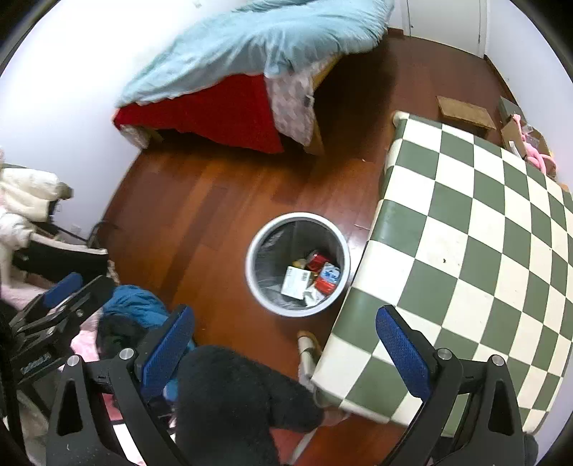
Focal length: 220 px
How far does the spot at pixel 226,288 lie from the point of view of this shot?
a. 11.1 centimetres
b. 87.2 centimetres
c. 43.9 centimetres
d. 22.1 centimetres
b
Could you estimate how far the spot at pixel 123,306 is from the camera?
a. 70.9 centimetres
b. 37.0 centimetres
a
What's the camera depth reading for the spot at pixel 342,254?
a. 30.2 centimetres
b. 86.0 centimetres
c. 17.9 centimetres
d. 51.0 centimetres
d
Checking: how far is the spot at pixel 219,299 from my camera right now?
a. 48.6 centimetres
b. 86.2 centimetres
b
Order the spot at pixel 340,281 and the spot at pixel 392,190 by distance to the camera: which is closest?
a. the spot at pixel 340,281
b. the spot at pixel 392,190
b
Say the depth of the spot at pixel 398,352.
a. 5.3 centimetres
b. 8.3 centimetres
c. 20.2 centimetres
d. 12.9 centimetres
b
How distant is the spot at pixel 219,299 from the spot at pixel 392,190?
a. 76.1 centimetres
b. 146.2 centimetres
a
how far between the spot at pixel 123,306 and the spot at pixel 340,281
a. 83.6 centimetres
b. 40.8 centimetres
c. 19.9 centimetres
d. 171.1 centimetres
a
